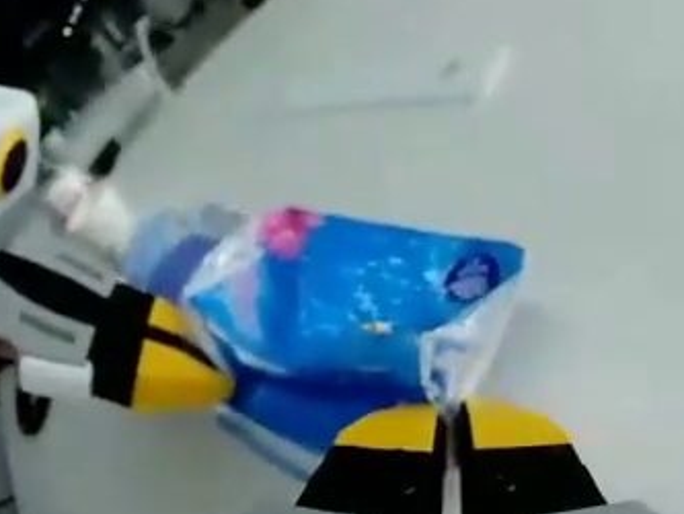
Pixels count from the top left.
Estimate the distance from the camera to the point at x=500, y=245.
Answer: 14 centimetres
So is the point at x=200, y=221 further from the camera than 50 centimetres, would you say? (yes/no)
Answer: No
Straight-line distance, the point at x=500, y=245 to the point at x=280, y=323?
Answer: 9 centimetres
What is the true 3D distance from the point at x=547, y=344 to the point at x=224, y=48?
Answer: 85 centimetres
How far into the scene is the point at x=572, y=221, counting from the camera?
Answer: 17 centimetres
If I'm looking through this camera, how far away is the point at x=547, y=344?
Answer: 15 centimetres
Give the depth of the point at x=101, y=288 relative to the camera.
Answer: 45 centimetres
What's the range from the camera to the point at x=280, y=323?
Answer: 18 centimetres
